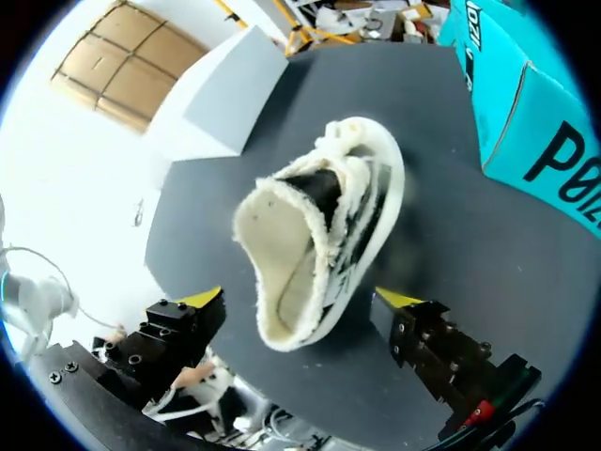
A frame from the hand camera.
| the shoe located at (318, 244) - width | 12.6 cm. |
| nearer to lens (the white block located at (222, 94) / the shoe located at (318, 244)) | The shoe. |
